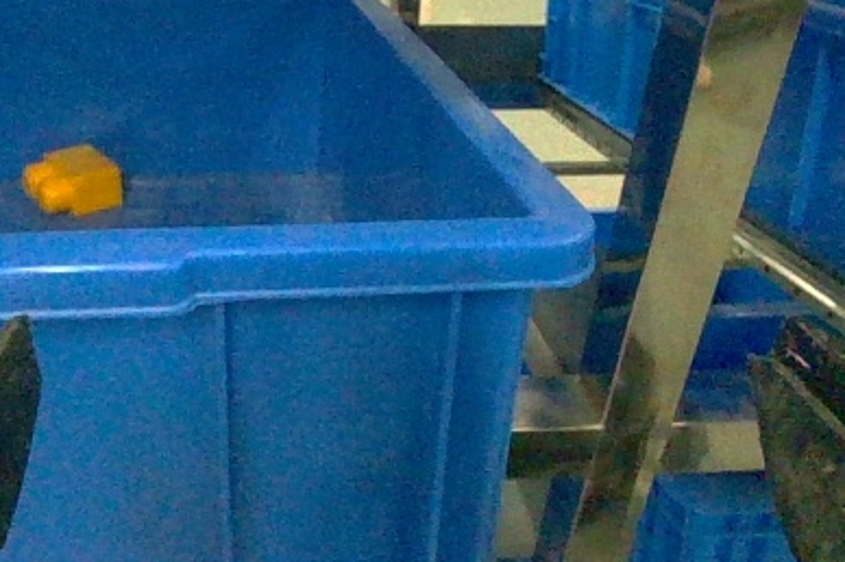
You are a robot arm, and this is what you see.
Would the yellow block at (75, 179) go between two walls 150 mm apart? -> yes
